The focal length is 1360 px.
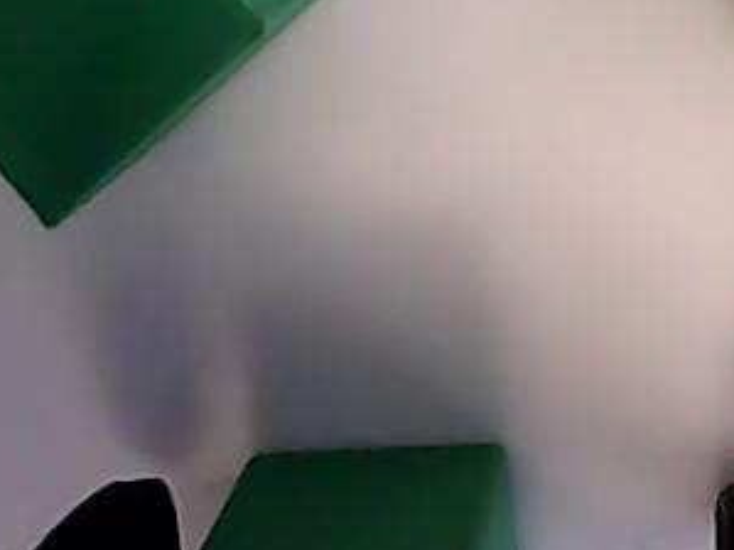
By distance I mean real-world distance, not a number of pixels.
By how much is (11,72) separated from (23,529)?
53 millimetres

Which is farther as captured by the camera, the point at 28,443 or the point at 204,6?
the point at 28,443

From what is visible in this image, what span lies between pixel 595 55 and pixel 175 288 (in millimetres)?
40

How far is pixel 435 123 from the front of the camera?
0.105 m

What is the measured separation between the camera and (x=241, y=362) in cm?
11.4

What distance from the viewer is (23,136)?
89mm

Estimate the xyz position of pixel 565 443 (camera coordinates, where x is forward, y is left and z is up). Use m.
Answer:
(0.111, -0.016, -0.014)

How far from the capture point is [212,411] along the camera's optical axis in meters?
0.117

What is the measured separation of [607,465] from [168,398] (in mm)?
38

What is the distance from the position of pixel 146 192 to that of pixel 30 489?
1.26 inches

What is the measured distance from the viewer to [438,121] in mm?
105

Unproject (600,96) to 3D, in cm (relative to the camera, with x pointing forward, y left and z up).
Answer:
(10.3, -1.8, 1.4)

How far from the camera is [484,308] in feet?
0.357

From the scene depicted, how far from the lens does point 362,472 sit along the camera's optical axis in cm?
11.1

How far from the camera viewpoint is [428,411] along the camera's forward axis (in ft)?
0.370

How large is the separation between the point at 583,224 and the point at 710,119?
0.013 metres

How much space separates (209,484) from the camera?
11.9 centimetres

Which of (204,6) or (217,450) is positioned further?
(217,450)

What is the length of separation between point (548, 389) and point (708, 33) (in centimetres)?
3.2

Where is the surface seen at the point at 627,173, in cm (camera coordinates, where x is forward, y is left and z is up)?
(10.4, -2.0, 0.8)
